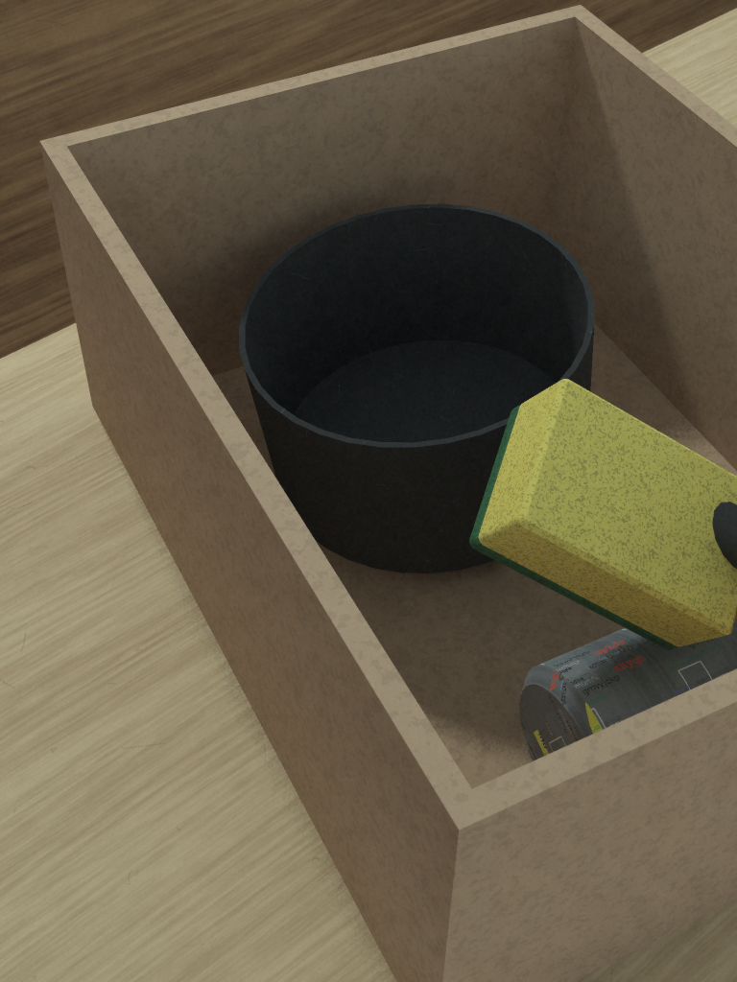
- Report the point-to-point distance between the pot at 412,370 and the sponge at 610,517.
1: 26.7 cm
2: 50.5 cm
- 1: 26.7 cm
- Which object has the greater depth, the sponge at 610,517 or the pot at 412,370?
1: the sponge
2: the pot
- 2: the pot
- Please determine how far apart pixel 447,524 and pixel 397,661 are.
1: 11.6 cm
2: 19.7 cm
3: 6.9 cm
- 3: 6.9 cm
